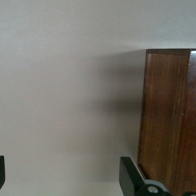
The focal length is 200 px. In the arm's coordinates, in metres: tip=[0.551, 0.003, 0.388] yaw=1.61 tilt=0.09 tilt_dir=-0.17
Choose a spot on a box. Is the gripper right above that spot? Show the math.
Box: pixel (189, 121)
Where the gripper would land: (73, 90)
Error right in the picture: about 0.210 m
Error up in the picture: about -0.023 m
Picture right, in the arm's axes = (cos(yaw), sin(yaw)) = (cos(1.61), sin(1.61)) = (-0.039, 0.999)
Picture up, in the arm's axes = (-sin(yaw), cos(yaw)) = (-0.999, -0.039)
Move = error right * picture right + error up * picture up = 0.210 * (-0.039, 0.999) + (-0.023) * (-0.999, -0.039) = (0.015, 0.211) m
Target = tip + move = (0.551, 0.003) + (0.015, 0.211) = (0.566, 0.214) m
Length of the move = sqrt(0.015^2 + 0.211^2) = 0.212 m
Lined up (within 0.02 m)? 0.212 >= 0.02, so no
